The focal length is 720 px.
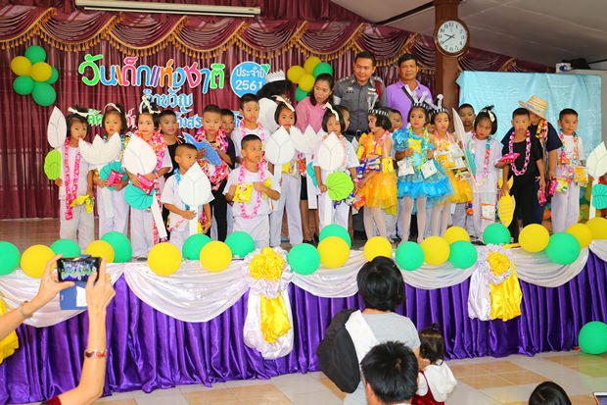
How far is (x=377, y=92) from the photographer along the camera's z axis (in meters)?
5.95

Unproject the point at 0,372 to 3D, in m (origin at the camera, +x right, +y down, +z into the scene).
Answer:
(-1.50, 0.84, 3.58)

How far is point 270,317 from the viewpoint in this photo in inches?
152

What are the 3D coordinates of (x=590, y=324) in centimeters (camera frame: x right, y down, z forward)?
(176, 75, 445)

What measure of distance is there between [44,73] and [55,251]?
5355 mm

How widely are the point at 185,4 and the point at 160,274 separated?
5.97m

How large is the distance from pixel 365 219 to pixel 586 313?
165 cm

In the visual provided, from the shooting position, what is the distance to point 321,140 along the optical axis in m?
5.05

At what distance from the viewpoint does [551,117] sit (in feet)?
29.3

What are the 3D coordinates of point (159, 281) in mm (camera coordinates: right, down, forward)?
(-753, 414, 3777)

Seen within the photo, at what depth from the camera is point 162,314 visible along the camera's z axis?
3820mm

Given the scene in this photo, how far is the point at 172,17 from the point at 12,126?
7.73ft

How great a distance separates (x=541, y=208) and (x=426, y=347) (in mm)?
2900

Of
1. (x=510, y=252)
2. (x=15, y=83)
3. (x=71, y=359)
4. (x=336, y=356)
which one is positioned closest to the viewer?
(x=336, y=356)

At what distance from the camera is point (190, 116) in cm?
927

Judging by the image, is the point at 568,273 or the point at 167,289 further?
the point at 568,273

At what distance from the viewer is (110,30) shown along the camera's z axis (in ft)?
28.6

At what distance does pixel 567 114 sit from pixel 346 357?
4.29 m

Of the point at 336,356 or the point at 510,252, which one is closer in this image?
the point at 336,356

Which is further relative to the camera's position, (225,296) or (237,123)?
(237,123)

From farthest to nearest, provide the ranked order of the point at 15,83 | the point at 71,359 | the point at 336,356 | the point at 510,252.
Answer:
the point at 15,83, the point at 510,252, the point at 71,359, the point at 336,356

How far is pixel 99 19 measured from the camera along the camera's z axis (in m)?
8.66

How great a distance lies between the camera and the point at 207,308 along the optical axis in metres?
3.85
